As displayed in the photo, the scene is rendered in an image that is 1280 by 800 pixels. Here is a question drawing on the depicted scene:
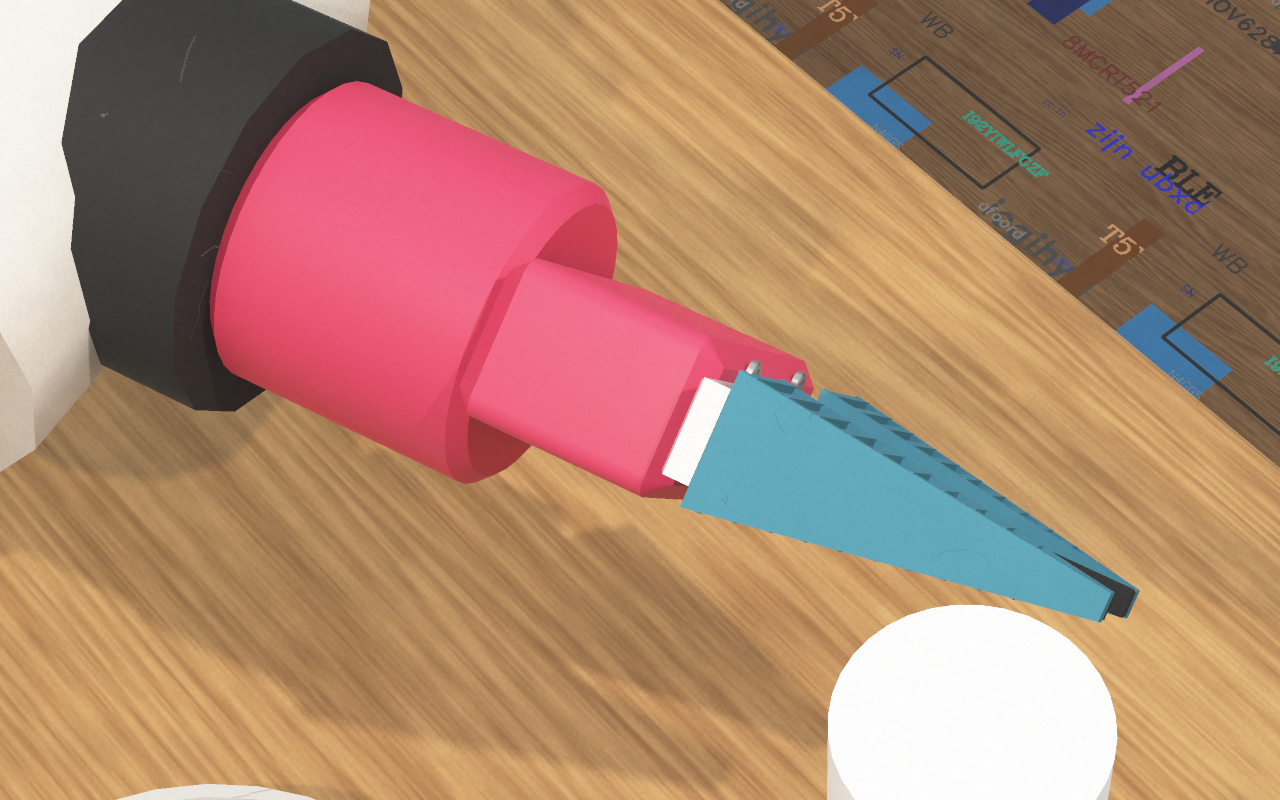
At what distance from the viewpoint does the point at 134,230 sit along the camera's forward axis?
21.92 inches

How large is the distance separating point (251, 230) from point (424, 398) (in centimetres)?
4.5

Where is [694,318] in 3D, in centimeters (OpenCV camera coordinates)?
(1.0, -1.5, 57.0)

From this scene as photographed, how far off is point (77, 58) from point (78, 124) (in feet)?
0.04

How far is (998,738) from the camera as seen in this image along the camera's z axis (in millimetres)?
318

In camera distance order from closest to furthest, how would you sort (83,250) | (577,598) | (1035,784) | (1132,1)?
(1035,784) → (83,250) → (577,598) → (1132,1)

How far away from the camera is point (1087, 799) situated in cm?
31.3

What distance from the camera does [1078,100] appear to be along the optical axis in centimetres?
199.6

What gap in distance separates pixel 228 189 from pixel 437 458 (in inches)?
2.44

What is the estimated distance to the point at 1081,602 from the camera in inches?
20.55

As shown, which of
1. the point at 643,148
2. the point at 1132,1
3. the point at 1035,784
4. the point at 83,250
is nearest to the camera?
the point at 1035,784

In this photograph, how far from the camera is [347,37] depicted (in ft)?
1.89

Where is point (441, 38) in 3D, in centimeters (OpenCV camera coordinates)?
(-5.1, -9.3, 79.1)

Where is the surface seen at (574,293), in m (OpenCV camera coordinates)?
(-0.011, -0.019, 0.532)

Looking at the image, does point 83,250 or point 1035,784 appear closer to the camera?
point 1035,784

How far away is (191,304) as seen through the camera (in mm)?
564

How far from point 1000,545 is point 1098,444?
7.57 inches

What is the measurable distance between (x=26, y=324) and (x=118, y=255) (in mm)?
21

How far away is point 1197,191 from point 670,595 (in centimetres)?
131.8

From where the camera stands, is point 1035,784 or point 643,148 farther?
point 643,148

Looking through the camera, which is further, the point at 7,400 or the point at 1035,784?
the point at 7,400

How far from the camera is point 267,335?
0.56 m

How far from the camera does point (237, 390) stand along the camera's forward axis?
0.60 metres
